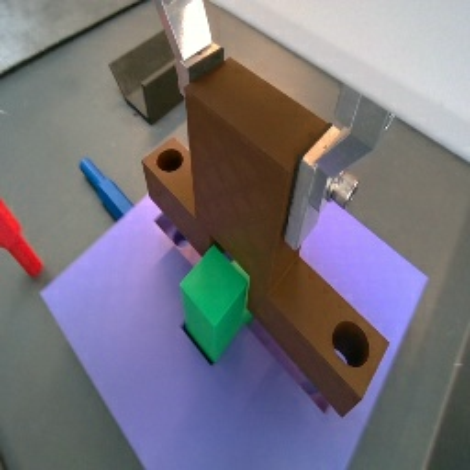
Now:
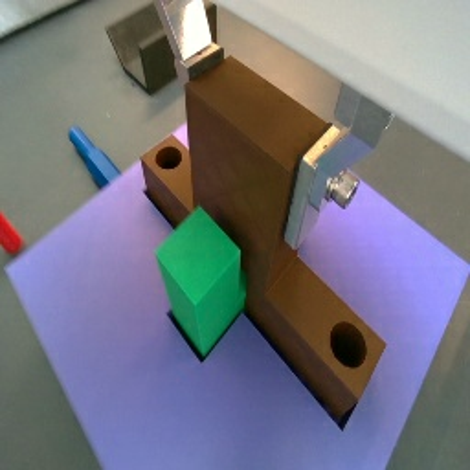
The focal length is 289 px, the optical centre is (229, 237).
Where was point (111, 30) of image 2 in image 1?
[113, 65]
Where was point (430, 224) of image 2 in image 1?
[399, 238]
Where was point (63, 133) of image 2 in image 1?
[73, 163]
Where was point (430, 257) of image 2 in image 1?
[395, 270]
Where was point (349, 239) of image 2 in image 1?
[329, 257]
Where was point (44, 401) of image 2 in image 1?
[73, 405]
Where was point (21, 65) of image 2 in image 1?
[28, 97]
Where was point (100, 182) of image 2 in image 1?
[111, 210]
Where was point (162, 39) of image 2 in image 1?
[163, 74]
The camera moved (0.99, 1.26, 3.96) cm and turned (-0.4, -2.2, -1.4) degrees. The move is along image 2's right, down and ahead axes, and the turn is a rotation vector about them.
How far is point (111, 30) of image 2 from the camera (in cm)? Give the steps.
Same point in image 1: (113, 65)
Lens distortion: small, but non-square pixels can throw off triangulation
Depth ≈ 37.0 cm
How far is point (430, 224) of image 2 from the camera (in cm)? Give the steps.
Same point in image 1: (399, 238)
Lens distortion: small
Without the rotation = (399, 238) rotated by (0.4, 2.2, 1.4) degrees = (414, 240)
Parallax in x = 414 − 430 = -16 px
Pixels from centre = 414 − 229 = 185 px
Depth = (focal length × move right − pixels from centre × move ahead) ÷ parallax = (289 × 0.99 − 185 × 3.96) ÷ (-16) = (286.11 − 732.6) ÷ (-16) = -446.49 ÷ (-16) = 27.9 cm
